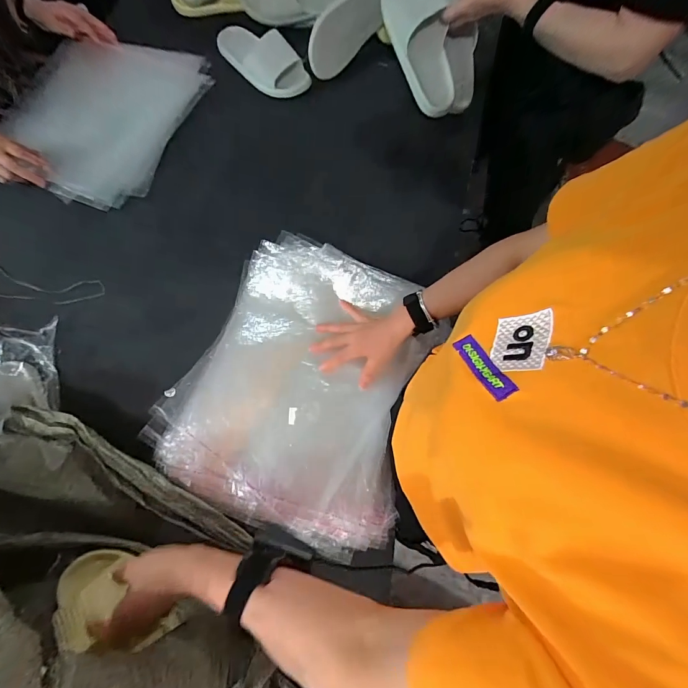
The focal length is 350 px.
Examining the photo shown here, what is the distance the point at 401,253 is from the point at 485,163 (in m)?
0.299

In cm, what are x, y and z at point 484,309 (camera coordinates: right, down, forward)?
(10.6, -2.6, 26.6)

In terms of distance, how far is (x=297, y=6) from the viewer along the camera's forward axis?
34.02 inches

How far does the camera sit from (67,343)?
642 mm

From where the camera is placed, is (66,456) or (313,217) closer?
(66,456)

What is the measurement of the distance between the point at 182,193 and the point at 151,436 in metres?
0.535

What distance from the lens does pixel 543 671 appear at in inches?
6.40

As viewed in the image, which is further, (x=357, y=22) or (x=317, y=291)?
(x=357, y=22)

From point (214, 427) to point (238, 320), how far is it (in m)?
0.168

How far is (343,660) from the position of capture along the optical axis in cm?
26.2

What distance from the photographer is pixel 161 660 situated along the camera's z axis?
12.91 inches

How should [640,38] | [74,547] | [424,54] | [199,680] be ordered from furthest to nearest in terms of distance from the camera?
[424,54], [640,38], [74,547], [199,680]

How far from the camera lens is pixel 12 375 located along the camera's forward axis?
22.35 inches

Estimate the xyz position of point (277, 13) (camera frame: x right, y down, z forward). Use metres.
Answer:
(-0.167, -0.834, 0.886)

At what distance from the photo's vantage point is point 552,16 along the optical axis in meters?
0.560

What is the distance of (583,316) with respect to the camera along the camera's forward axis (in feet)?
0.664

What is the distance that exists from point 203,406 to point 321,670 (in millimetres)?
347

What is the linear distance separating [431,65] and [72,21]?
0.854m

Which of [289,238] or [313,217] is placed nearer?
[289,238]

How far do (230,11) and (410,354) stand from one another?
1.030 m

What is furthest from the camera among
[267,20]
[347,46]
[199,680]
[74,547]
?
[267,20]

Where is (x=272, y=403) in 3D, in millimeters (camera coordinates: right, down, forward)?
(-111, 92, 543)

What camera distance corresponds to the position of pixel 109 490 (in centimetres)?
51.4
